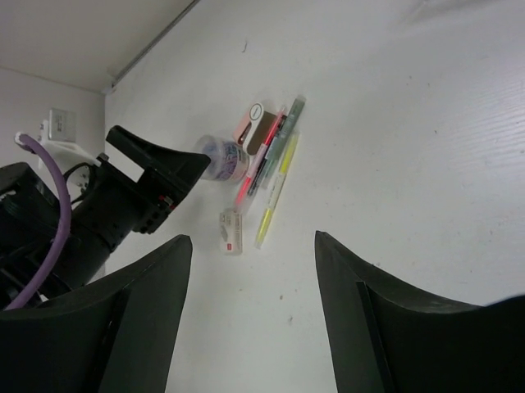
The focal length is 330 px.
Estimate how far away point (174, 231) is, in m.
0.55
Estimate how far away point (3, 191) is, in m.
0.23
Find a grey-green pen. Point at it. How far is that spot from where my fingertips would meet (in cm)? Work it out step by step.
Where the fingertips would meet: at (252, 240), depth ≈ 14.9 cm
Grey-green pen: at (277, 145), depth ≈ 39.2 cm
Ahead = object depth − fingertip depth = 39.2 − 14.9 = 24.3 cm
Right of the fingertips ≈ 2.1 cm
Down from the fingertips ≈ -8.4 cm
Total distance = √(ahead² + right² + down²) = √(24.3² + 2.1² + (-8.4)²) = 25.8 cm
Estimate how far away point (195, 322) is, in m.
0.49
